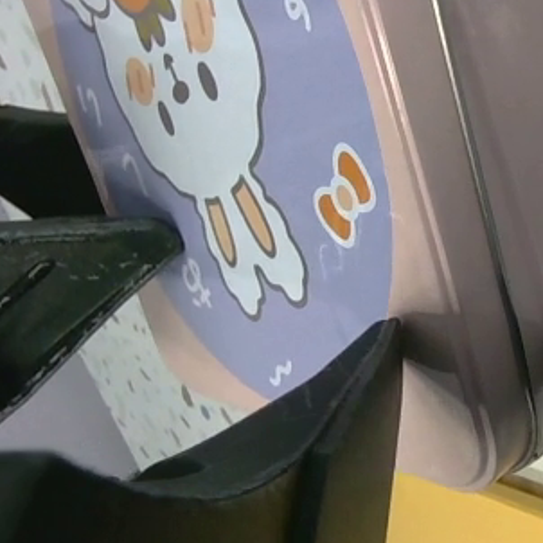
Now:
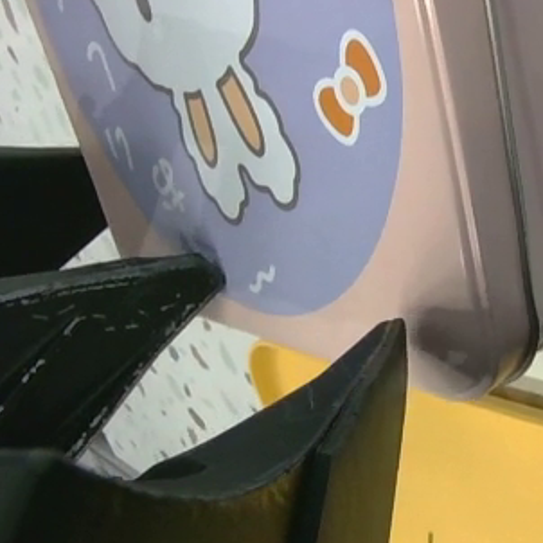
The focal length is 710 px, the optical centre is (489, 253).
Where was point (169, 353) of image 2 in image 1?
[202, 412]
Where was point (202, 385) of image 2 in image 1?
hidden
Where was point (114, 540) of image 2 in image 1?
on the gripper
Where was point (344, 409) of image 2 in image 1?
on the gripper
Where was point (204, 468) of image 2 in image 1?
on the gripper
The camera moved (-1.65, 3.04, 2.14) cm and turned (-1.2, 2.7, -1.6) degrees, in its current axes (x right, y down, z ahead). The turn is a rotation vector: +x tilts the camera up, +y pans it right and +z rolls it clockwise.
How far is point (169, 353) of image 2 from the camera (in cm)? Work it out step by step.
In image 1: (202, 412)
Lens distortion: small
Corrected for the turn = (202, 412) rotated by (1.2, -2.7, 1.6) degrees = (159, 391)
Parallax in y = 391 - 353 = 38 px
Pixels from centre = 391 - 253 = 138 px
Depth = (focal length * move down - pixels from centre * move ahead) / parallax = (710 * 3.04 - 138 * 2.14) / 38 = (2158.4 - 295.32) / 38 = 1863.08 / 38 = 49.0 cm
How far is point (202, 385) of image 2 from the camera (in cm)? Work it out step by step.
In image 1: hidden, so can't triangulate
Estimated depth ~ 46.6 cm
